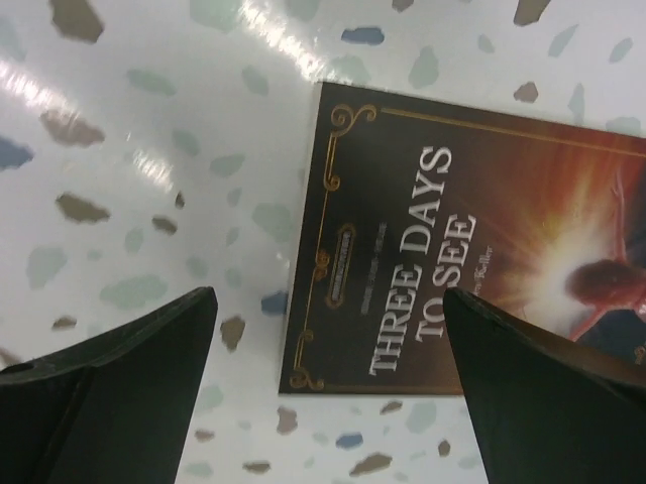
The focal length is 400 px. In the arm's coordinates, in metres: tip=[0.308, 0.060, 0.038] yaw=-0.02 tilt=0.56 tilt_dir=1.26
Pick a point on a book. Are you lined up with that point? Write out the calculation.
Book: pixel (434, 197)
Going straight down, the gripper lands at: (317, 270)
Gap right in the picture ~ 0.050 m
Gap up in the picture ~ 0.031 m
Picture right, in the arm's axes = (cos(yaw), sin(yaw)) = (cos(-0.02), sin(-0.02)) = (1.000, -0.020)
Picture up, in the arm's axes = (-sin(yaw), cos(yaw)) = (0.020, 1.000)
Move = gap right * picture right + gap up * picture up = 0.050 * (1.000, -0.020) + 0.031 * (0.020, 1.000) = (0.051, 0.030) m
Target = tip + move = (0.308, 0.060) + (0.051, 0.030) = (0.359, 0.090) m
Length of the move = sqrt(0.051**2 + 0.030**2) = 0.059 m
Lined up (within 0.02 m)? 0.059 >= 0.02, so no
